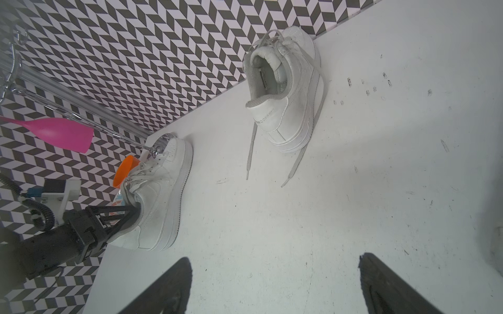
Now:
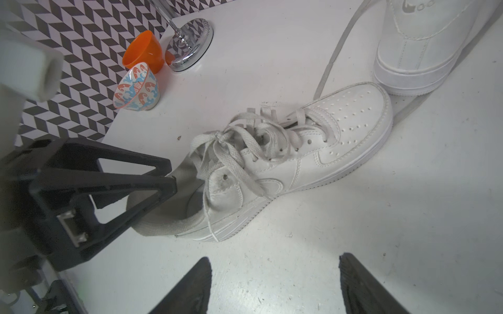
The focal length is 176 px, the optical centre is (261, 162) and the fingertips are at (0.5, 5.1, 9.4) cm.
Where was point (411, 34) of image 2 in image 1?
[268, 130]
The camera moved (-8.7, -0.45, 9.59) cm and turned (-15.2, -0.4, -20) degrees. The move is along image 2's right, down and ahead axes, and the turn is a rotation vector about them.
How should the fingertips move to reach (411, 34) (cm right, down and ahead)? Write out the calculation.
Match in image 1: (268, 130)
Lens distortion: small
With the camera's turn undone = (268, 130) rotated by (15.2, 0.4, 20) degrees = (290, 84)
Parallax in x = 290 - 411 = -121 px
Pixels from centre = 290 - 261 = 29 px
Depth = (focal length · move right - pixels from centre · move ahead) / parallax = (176 · (-8.7) - 29 · 9.59) / (-121) = (-1531.2 - 278.11) / (-121) = -1809.31 / (-121) = 15.0 cm
Right of the camera ≈ 12.8 cm
Down from the camera ≈ -10.3 cm
Offset = (right, down, depth) - fingertips = (12.8, -10.3, 15.0) - (0.5, 5.1, 9.4) = (12.3, -15.4, 5.6) cm
Would closing now pinch that exact spot? no
